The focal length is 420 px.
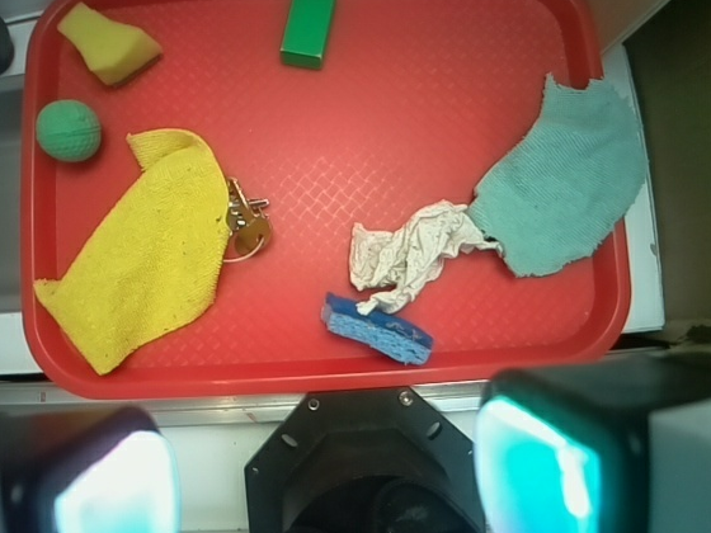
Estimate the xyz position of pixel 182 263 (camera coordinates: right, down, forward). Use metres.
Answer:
(-0.114, -0.002, 0.269)

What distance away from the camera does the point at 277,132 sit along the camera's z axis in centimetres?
29.6

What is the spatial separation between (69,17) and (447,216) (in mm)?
304

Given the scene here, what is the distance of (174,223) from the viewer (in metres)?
0.27

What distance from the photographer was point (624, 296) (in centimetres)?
28.9

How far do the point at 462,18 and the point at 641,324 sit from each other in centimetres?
26.7

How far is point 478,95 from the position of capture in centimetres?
31.0

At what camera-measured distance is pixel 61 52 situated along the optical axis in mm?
288

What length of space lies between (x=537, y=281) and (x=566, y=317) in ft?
0.11

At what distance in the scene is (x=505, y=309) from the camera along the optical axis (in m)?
0.30

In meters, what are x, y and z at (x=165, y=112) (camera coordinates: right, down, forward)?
(-0.135, -0.111, 0.291)

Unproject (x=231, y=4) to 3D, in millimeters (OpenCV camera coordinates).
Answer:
(-91, -195, 302)

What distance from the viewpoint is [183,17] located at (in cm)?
29.9

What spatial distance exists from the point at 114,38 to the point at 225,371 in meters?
0.24

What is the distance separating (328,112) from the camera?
300mm

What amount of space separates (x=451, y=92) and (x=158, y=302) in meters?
0.26

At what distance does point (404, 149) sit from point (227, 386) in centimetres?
20.3

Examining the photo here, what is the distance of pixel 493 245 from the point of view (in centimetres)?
29.1
